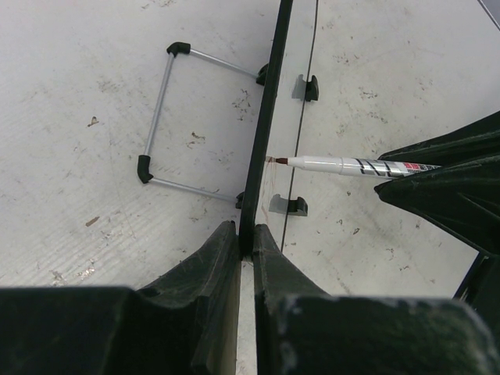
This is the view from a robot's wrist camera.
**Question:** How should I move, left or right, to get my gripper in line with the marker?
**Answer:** Right.

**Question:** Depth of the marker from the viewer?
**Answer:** 7.1 inches.

